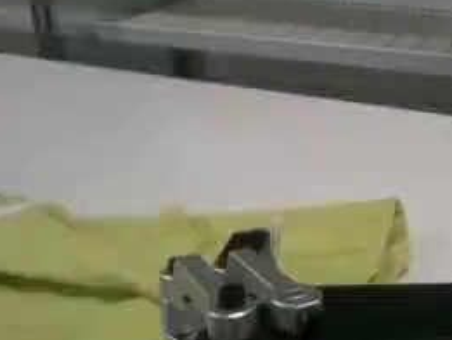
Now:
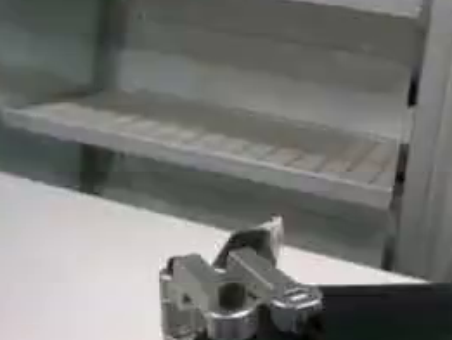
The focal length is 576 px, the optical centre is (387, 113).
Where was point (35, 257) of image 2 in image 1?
[170, 142]
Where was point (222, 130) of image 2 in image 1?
[312, 23]
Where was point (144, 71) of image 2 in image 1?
out of view
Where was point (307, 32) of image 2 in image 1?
out of view
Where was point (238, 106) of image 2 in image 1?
out of view
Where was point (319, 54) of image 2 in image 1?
out of view
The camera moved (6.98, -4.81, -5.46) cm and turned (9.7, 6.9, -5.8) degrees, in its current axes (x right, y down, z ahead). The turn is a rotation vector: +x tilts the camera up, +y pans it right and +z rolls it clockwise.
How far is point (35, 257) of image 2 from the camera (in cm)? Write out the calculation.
Same point in image 1: (170, 142)
Lens distortion: too large to triangulate
Estimated depth ≈ 54.4 cm
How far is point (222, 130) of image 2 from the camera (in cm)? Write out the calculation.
Same point in image 1: (312, 23)
Lens distortion: small
Corrected for the turn = (312, 23) rotated by (-9.7, -6.9, 5.8) degrees = (246, 110)
Disparity in x = 246 − 222 = 24 px
Pixels from centre = 246 − 387 = -141 px
Depth = (focal length × move right − pixels from centre × move ahead) / disparity = (576 × 6.98 − (-141) × (-5.46)) / 24 = (4020.48 − 769.86) / 24 = 3250.62 / 24 = 135.4 cm
